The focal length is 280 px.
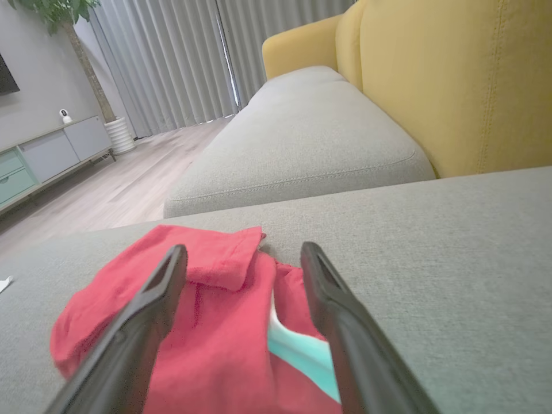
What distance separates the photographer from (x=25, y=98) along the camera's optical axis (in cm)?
232.5

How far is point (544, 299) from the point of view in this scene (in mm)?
177

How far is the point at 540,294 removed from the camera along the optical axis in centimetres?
18.1

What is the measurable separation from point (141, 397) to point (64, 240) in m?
0.511

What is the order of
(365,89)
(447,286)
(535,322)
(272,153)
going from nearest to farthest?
(535,322), (447,286), (272,153), (365,89)

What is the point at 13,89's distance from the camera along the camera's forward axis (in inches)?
84.91

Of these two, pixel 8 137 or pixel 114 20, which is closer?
pixel 8 137

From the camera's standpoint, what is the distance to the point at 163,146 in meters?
2.946

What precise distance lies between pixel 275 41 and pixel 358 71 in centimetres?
136.4

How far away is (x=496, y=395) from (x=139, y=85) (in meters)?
4.270

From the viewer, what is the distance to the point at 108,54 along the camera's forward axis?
3.454 metres

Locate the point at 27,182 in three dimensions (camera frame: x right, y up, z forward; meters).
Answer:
(-1.858, 0.194, 1.907)

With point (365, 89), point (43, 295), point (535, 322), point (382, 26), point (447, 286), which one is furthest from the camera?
point (365, 89)

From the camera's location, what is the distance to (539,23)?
365 millimetres

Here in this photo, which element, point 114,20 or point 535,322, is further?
point 114,20

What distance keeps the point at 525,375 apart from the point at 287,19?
368.7 centimetres

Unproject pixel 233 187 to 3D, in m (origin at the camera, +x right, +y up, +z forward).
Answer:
(-0.087, 0.039, 0.574)

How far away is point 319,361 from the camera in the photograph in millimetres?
127

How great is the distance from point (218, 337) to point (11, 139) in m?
3.053

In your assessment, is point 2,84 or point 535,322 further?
point 2,84

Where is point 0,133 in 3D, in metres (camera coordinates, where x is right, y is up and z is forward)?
(-2.250, 0.617, 2.062)

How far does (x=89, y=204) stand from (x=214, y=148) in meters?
1.486

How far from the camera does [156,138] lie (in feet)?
11.345
